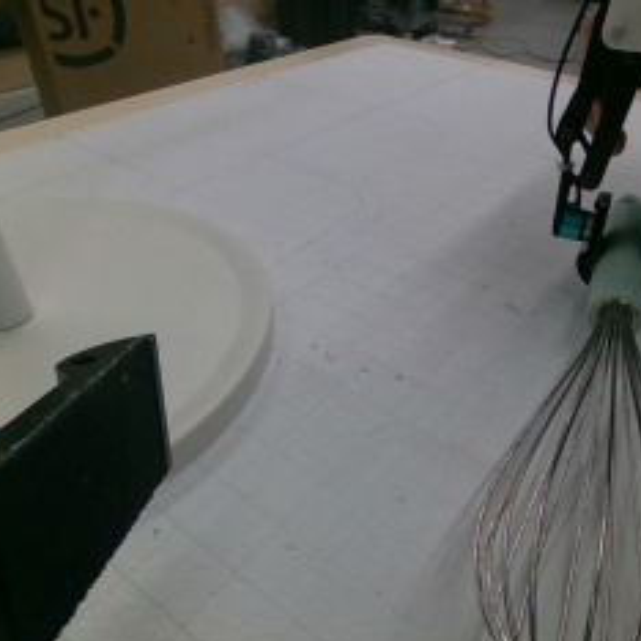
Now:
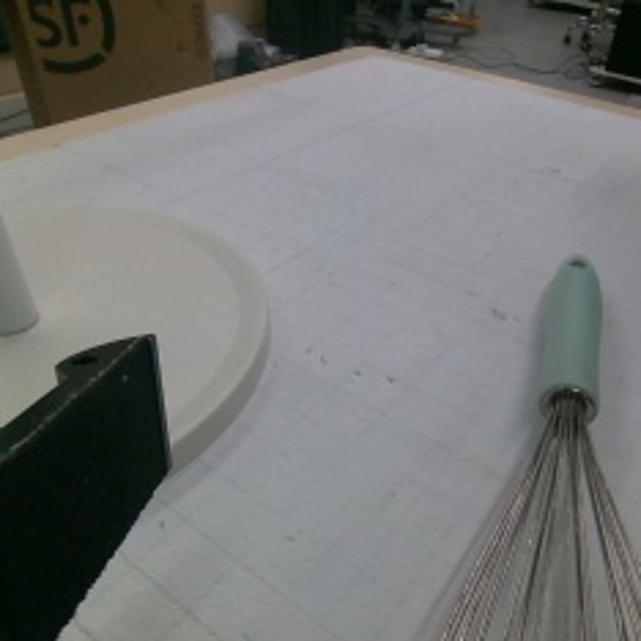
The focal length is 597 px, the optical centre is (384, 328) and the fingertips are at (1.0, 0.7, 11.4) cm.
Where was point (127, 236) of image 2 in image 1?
[127, 229]
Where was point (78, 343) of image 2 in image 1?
[76, 342]
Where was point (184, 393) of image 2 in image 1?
[184, 391]
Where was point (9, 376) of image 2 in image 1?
[2, 374]
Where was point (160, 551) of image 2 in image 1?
[153, 561]
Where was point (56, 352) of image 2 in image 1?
[53, 350]
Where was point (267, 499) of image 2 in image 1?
[267, 505]
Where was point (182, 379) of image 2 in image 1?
[181, 377]
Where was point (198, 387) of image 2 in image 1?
[198, 385]
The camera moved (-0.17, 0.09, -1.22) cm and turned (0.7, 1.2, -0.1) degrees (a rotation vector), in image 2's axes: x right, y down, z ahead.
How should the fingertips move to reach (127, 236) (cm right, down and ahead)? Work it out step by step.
Same point in image 1: (127, 229)
Lens distortion: small
Corrected for the turn = (127, 229) rotated by (-0.7, -1.2, 0.1) degrees = (113, 235)
Parallax in x = 113 - 127 = -14 px
Pixels from centre = 113 - 384 = -271 px
Depth = (focal length * move right - pixels from centre * move ahead) / parallax = (597 * (-0.17) - (-271) * (-1.22)) / (-14) = (-101.49 - 330.62) / (-14) = -432.11 / (-14) = 30.9 cm
Right of the camera = (x - centre x) * depth / focal length = (127 - 384) * 30.9 / 597 = -13.3 cm
Down from the camera = (y - centre y) * depth / focal length = (236 - 328) * 30.9 / 597 = -4.8 cm
From the fingertips = (right, down, depth) - fingertips = (-13.3, -4.8, 30.9) - (1.0, 0.7, 11.4) = (-14.3, -5.5, 19.5) cm
Between the fingers? no
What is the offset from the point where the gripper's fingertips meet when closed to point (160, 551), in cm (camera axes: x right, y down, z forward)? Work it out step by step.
Same point in image 1: (153, 561)
Lens distortion: small
Corrected for the turn = (153, 561) rotated by (-0.7, -1.2, 0.1) degrees = (137, 571)
Parallax in x = 137 - 160 = -23 px
Pixels from centre = 137 - 384 = -247 px
Depth = (focal length * move right - pixels from centre * move ahead) / parallax = (597 * (-0.17) - (-247) * (-1.22)) / (-23) = (-101.49 - 301.34) / (-23) = -402.83 / (-23) = 17.5 cm
Right of the camera = (x - centre x) * depth / focal length = (160 - 384) * 17.5 / 597 = -6.6 cm
Down from the camera = (y - centre y) * depth / focal length = (551 - 328) * 17.5 / 597 = 6.5 cm
From the fingertips = (right, down, depth) - fingertips = (-6.6, 6.5, 17.5) - (1.0, 0.7, 11.4) = (-7.6, 5.8, 6.1) cm
Between the fingers? no
